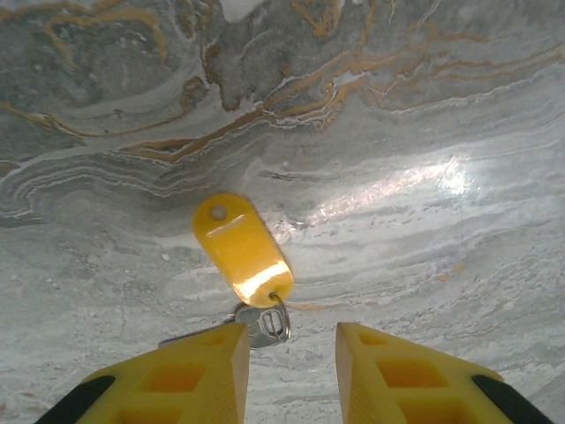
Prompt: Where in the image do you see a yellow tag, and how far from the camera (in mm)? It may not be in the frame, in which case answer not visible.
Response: (243, 250), 121 mm

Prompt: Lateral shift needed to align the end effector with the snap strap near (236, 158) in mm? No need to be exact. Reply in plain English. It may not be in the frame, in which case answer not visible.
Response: not visible

